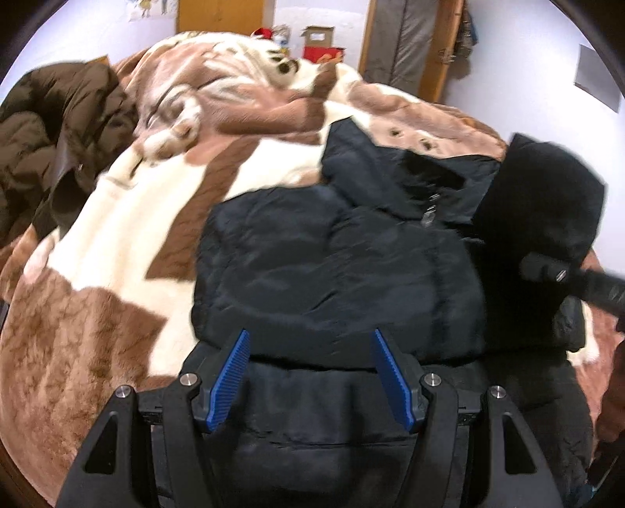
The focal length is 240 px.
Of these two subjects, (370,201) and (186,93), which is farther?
(186,93)

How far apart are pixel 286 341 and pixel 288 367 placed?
2.0 cm

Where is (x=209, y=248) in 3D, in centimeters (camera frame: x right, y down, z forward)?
(-8.9, -1.7, 20.3)

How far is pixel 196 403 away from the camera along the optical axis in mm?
63

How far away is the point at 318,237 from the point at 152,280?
0.185 metres

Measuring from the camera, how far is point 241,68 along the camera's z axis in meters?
0.395

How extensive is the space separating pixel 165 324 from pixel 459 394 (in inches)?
9.13

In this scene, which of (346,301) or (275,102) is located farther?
(275,102)

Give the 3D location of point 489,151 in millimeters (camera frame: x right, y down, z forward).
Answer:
(579, -373, 539)

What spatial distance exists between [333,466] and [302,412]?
4.5 centimetres

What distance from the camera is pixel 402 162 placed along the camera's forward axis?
0.265 metres

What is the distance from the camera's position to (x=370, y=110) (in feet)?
1.936

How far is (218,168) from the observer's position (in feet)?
1.151

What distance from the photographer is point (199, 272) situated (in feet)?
0.634

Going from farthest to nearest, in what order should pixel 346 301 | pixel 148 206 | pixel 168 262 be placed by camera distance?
pixel 148 206 → pixel 168 262 → pixel 346 301

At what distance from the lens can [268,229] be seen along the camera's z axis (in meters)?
0.208

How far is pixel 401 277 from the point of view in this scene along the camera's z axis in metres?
0.190
